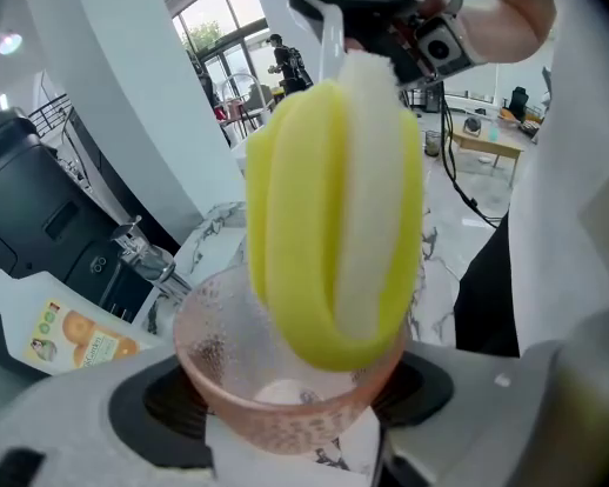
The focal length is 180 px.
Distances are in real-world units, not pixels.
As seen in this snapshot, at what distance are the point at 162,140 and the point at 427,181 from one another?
209.4cm

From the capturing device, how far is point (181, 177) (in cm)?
31.2

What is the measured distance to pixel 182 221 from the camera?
42.3 cm

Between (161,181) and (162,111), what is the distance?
0.504 feet

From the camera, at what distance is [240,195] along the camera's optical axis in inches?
20.53

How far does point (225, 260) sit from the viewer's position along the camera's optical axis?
332mm

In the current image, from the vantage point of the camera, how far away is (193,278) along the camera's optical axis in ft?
1.021

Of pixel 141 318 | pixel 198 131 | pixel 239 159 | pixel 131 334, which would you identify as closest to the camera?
pixel 131 334

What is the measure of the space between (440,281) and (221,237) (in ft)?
1.332

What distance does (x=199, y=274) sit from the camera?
0.316 meters

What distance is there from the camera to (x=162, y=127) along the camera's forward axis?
24.9cm

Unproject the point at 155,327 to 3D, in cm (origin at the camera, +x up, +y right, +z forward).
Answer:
(-15.0, -26.2, 23.1)

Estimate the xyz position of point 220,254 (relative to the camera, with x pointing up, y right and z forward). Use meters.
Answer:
(-0.023, -0.175, 0.344)

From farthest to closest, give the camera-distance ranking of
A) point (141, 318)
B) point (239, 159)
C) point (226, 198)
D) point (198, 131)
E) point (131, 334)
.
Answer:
point (239, 159) → point (226, 198) → point (198, 131) → point (141, 318) → point (131, 334)

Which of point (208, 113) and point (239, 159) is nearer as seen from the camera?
point (208, 113)

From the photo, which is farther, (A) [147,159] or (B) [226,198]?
(B) [226,198]

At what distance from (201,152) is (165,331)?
398 millimetres

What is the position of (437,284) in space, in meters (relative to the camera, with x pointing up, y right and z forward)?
(-0.046, 0.159, 0.186)

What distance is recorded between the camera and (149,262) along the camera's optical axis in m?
0.163

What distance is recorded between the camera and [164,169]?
0.939ft

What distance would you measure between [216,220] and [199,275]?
13.9 cm

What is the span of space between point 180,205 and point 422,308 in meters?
0.504

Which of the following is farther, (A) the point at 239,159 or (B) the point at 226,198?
(A) the point at 239,159
